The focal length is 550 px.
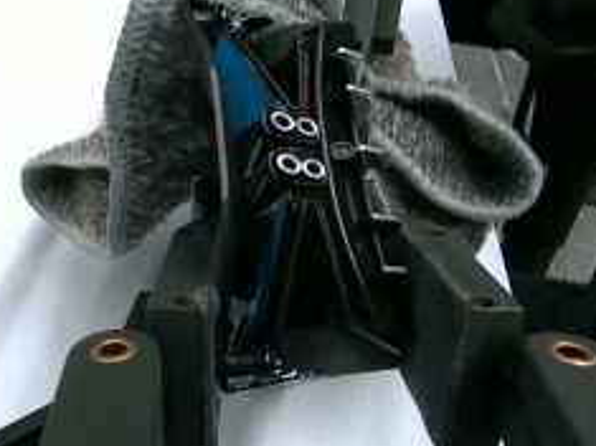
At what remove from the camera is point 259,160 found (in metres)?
0.10

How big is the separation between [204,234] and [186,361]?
28 mm

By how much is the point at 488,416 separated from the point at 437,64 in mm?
325

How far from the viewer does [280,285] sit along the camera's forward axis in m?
0.09

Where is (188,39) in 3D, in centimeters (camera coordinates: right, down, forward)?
(-2.5, -4.2, 12.3)

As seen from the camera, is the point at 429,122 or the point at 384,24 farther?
the point at 384,24

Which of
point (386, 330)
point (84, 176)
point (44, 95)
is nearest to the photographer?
point (386, 330)

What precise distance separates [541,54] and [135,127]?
31.3 centimetres

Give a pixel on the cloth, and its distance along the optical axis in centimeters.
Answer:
(158, 133), 13.8 centimeters

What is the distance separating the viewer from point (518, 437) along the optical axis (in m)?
0.07

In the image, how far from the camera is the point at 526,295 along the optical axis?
41.5 centimetres

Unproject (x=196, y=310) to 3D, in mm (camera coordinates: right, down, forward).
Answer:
(-14, 12, 73)

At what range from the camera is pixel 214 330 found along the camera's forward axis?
8.1 centimetres

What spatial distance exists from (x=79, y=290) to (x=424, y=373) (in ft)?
0.55

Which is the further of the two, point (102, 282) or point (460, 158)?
point (102, 282)

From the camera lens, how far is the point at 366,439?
0.641 ft

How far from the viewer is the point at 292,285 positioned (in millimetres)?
94

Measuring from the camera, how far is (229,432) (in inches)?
7.40
